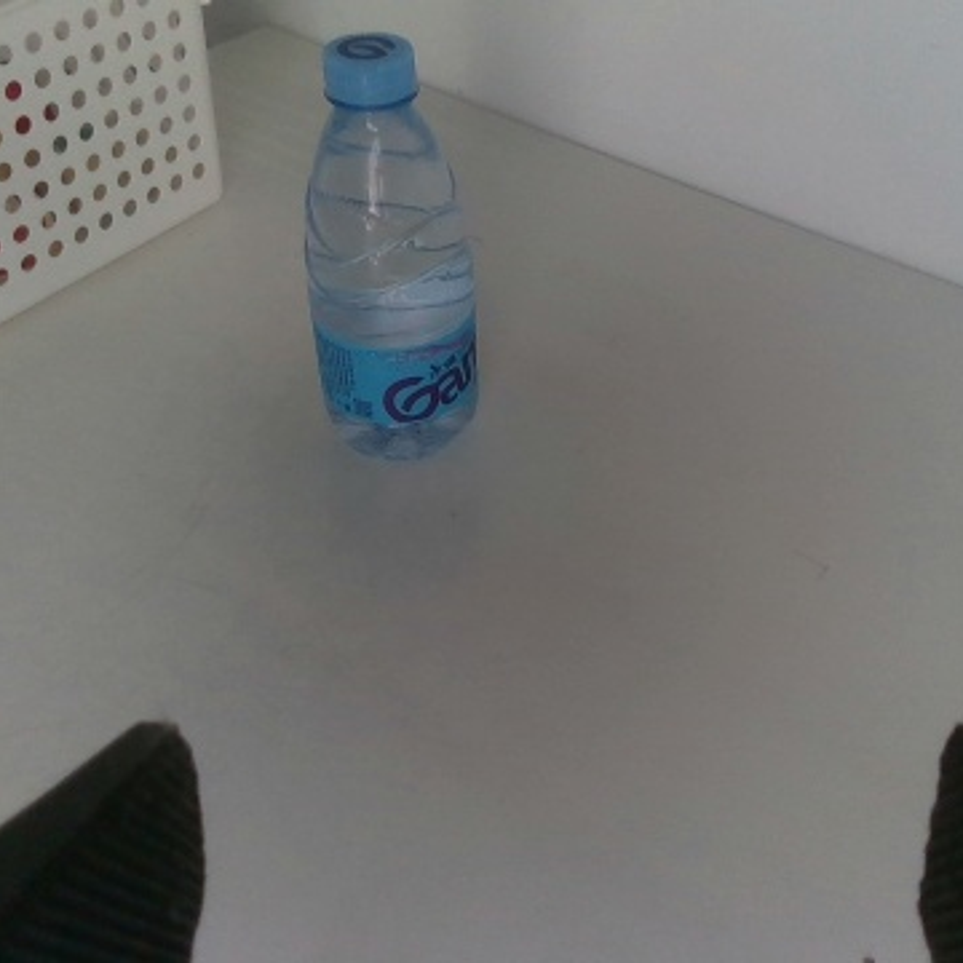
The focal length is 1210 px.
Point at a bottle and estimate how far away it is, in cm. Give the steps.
Pixel: (391, 255)
Endpoints: (306, 255), (470, 236)
Apparent size = sqrt((470 - 306)^2 + (255 - 236)^2) = 165 px
Physical size ≈ 6.3 cm
Distance = focal length * physical size / apparent size = 1210 * 6.3 / 165 = 46.2 cm
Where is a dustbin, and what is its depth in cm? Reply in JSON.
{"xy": [52, 161], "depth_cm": 56.4}
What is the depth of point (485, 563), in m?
0.47
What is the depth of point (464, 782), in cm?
39.5
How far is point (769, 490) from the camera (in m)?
0.50
